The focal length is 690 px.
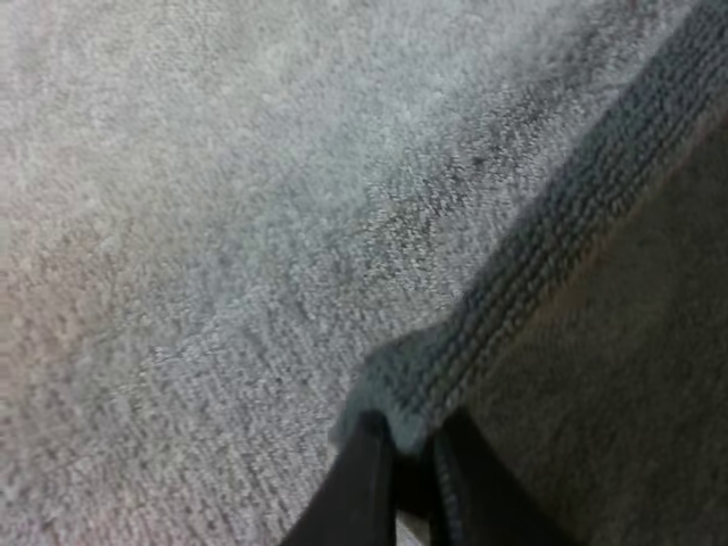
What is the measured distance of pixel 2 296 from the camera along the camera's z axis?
0.674 feet

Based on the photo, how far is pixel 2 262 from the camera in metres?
0.209

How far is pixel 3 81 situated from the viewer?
9.07 inches

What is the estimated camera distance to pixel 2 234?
212 millimetres
